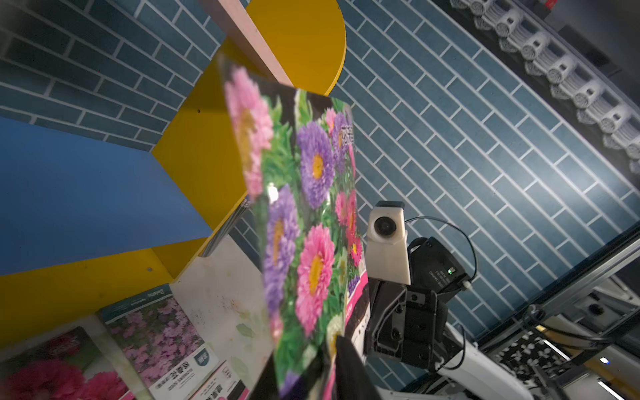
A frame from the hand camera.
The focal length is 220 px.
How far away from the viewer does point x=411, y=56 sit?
Looks like 61.1 cm.
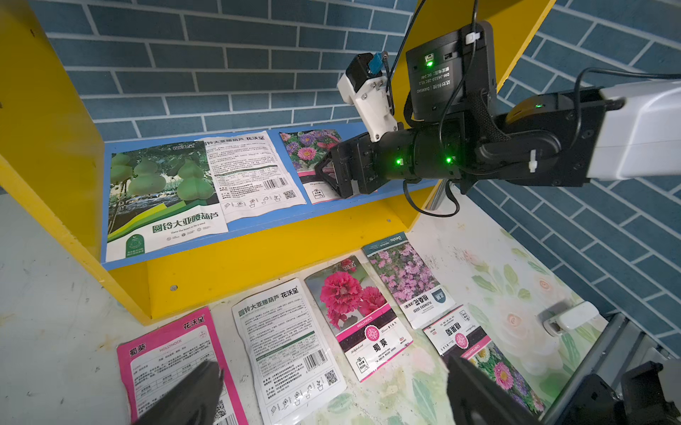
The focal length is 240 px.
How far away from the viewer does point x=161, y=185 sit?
Looks like 29.9 cm.
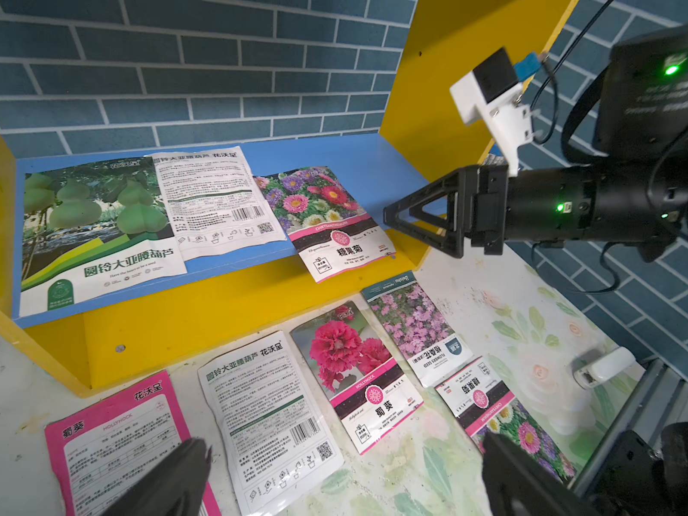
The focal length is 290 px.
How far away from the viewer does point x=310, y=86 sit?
Looks like 61.3 cm.
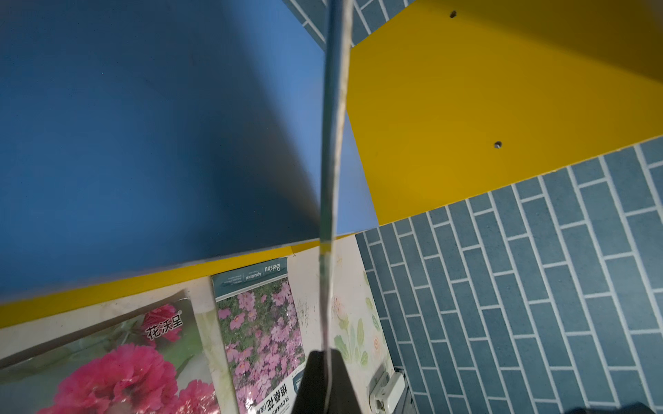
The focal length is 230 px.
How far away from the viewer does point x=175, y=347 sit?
Looks like 19.0 cm.
